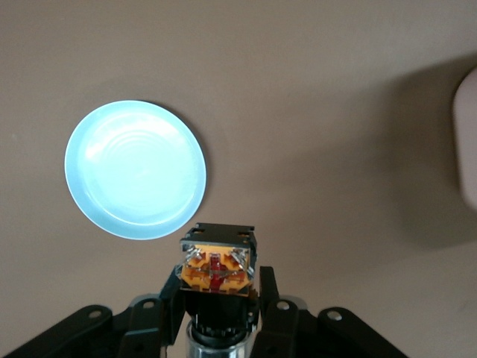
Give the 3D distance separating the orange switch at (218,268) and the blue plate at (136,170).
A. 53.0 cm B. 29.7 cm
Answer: B
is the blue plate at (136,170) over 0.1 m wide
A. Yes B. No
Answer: A
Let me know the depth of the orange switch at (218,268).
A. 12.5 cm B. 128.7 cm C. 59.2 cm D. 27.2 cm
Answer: A
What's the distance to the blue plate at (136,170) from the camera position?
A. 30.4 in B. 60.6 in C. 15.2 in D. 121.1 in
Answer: C
